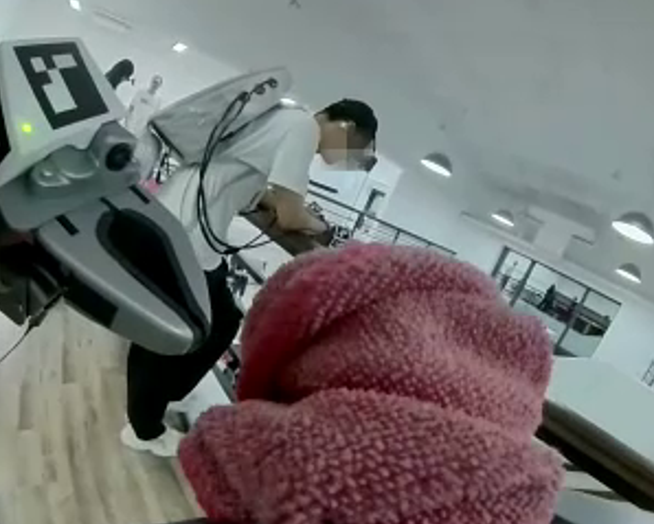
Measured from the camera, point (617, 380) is 57 inches away.
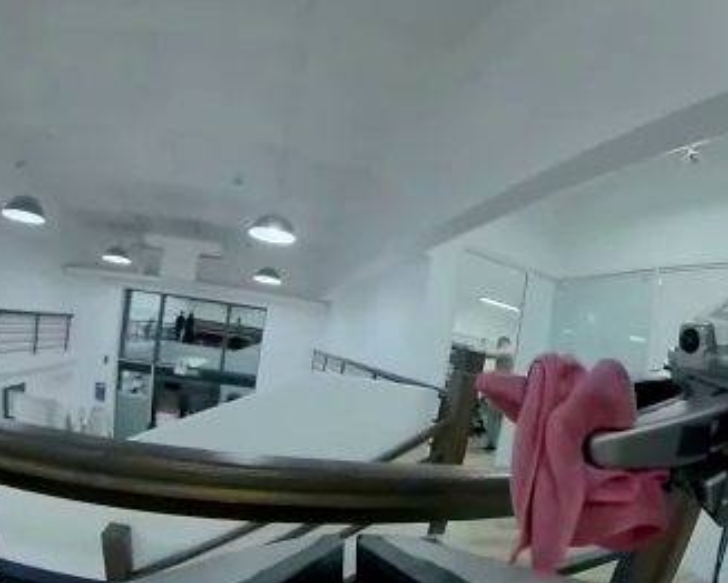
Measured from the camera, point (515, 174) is 76 inches away.
